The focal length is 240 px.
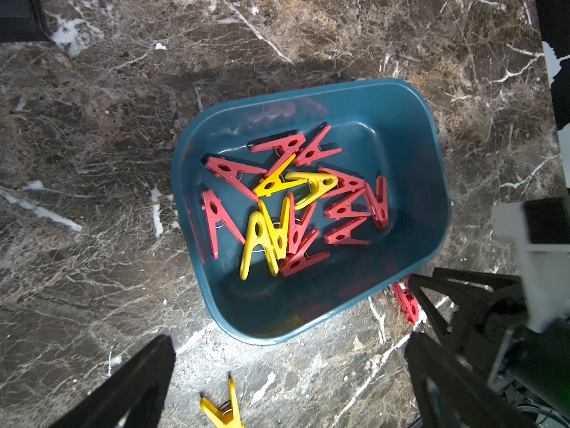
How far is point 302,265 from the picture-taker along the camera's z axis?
0.24 metres

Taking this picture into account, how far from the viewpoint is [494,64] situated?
37.7 centimetres

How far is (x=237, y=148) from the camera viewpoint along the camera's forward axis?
0.23 m

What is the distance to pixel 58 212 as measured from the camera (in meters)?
0.18

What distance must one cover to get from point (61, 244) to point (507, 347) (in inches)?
13.51

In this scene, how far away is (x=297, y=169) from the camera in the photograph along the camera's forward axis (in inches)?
9.80

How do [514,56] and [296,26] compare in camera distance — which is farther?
[514,56]

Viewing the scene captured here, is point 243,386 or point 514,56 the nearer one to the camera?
point 243,386

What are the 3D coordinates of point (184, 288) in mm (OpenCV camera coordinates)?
(-88, 61, 215)

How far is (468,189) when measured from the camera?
352mm

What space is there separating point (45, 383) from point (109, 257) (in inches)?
3.63

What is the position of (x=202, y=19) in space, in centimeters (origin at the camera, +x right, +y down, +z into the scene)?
(-7.7, -17.0, 22.0)

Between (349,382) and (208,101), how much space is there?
31.5 centimetres

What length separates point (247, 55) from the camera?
0.23 metres

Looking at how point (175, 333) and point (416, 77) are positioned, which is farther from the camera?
point (416, 77)

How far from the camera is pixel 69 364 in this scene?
0.19 meters

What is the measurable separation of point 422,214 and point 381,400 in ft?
0.70
